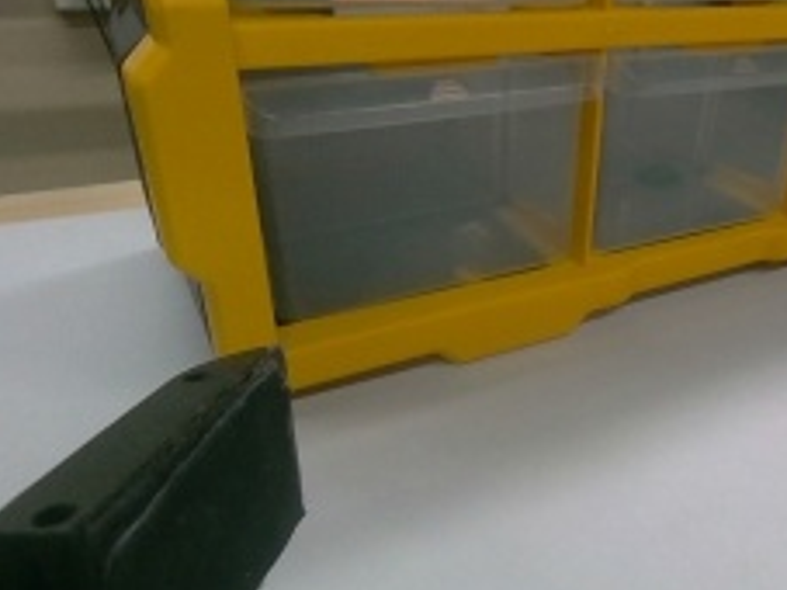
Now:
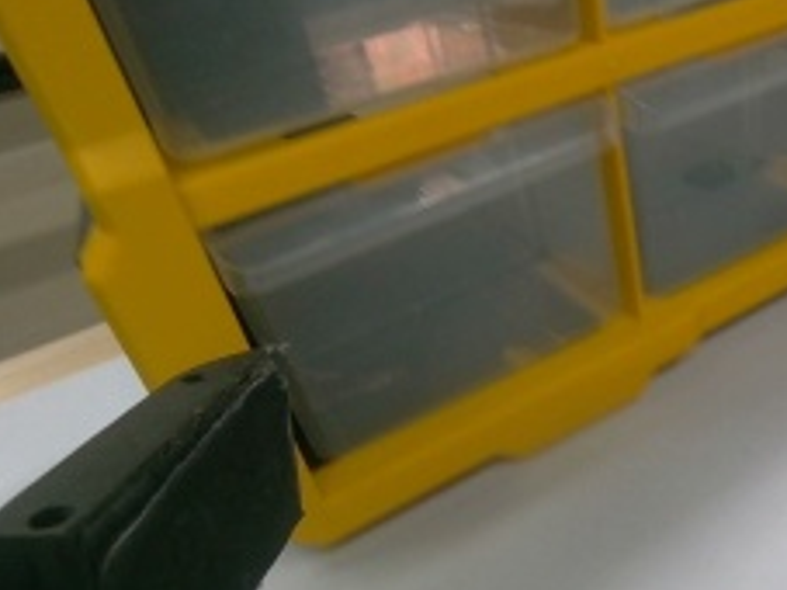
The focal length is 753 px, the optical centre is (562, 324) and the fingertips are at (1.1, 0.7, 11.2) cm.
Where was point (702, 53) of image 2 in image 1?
[683, 44]
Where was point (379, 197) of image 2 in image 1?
[396, 86]
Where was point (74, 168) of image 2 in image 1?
out of view
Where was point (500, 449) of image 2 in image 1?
[442, 348]
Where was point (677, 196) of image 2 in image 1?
[628, 184]
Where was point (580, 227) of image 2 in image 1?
[550, 169]
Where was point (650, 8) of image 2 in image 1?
out of view
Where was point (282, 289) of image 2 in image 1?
[296, 140]
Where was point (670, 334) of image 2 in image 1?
[608, 284]
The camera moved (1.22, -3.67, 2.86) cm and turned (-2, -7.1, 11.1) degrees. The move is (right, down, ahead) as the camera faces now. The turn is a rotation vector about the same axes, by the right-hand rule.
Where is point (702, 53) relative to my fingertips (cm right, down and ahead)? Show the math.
In image 1: (683, 44)
Lens distortion: small
Without the rotation = (683, 44) rotated by (2, 7.1, -11.1) degrees = (721, -21)
Parallax in y = -21 − 53 = -74 px
Pixels from centre = -21 − 324 = -345 px
Depth = (focal length × move down − pixels from centre × move ahead) ÷ parallax = (753 × (-3.67) − (-345) × 2.86) ÷ (-74) = (-2763.51 − (-986.7)) ÷ (-74) = -1776.81 ÷ (-74) = 24.0 cm
Right of the camera = (x − centre x) × depth ÷ focal length = (702 − 562) × 24.0 ÷ 753 = 4.5 cm
Down from the camera = (y − centre y) × depth ÷ focal length = (53 − 324) × 24.0 ÷ 753 = -8.6 cm
Offset = (right, down, depth) − fingertips = (4.5, -8.6, 24.0) − (1.1, 0.7, 11.2) = (3.4, -9.3, 12.8) cm
Would closing now pinch that exact spot? no
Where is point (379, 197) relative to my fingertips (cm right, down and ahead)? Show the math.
In image 1: (396, 86)
Lens distortion: small
Without the rotation = (396, 86) rotated by (2, 7.1, -11.1) degrees = (446, 90)
Parallax in y = 90 − 197 = -107 px
Pixels from centre = 90 − 324 = -234 px
Depth = (focal length × move down − pixels from centre × move ahead) ÷ parallax = (753 × (-3.67) − (-234) × 2.86) ÷ (-107) = (-2763.51 − (-669.24)) ÷ (-107) = -2094.27 ÷ (-107) = 19.6 cm
Right of the camera = (x − centre x) × depth ÷ focal length = (379 − 562) × 19.6 ÷ 753 = -4.8 cm
Down from the camera = (y − centre y) × depth ÷ focal length = (197 − 324) × 19.6 ÷ 753 = -3.3 cm
Offset = (right, down, depth) − fingertips = (-4.8, -3.3, 19.6) − (1.1, 0.7, 11.2) = (-5.9, -4.0, 8.4) cm
Would closing now pinch that exact spot? no
